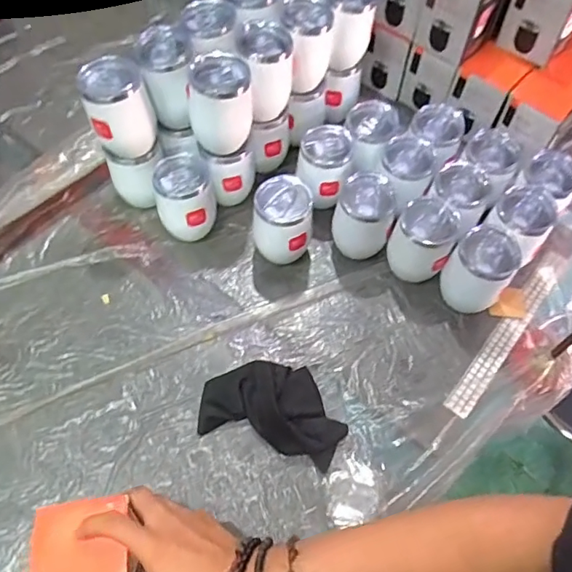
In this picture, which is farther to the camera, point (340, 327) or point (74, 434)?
point (340, 327)

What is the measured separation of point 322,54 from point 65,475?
684 mm

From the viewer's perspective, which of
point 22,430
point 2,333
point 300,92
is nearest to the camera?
point 22,430

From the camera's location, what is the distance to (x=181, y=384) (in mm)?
692

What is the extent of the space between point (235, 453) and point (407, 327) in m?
0.295

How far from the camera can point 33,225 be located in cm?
84.3

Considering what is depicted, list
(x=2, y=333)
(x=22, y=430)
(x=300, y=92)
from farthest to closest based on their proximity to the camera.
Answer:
(x=300, y=92) > (x=2, y=333) > (x=22, y=430)

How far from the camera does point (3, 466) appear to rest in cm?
63.8

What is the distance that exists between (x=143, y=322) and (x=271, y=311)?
7.22 inches

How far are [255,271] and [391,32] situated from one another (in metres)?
0.498

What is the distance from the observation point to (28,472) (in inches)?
25.01

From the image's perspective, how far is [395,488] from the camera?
62.9 centimetres

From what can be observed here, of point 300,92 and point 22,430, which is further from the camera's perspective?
point 300,92

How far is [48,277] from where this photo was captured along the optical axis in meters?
0.772

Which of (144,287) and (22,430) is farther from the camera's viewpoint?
(144,287)

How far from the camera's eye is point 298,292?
768 mm

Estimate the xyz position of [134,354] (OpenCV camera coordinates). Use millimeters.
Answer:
(-208, 94, 717)

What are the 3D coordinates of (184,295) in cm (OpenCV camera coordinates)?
(-15.0, 1.4, 76.8)

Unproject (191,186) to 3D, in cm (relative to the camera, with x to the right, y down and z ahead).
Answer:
(-13.5, -14.2, 74.2)

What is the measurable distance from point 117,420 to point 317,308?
309mm

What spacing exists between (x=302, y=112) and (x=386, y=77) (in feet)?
0.702

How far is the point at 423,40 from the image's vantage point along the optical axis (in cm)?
87.9

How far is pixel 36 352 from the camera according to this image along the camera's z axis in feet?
2.333
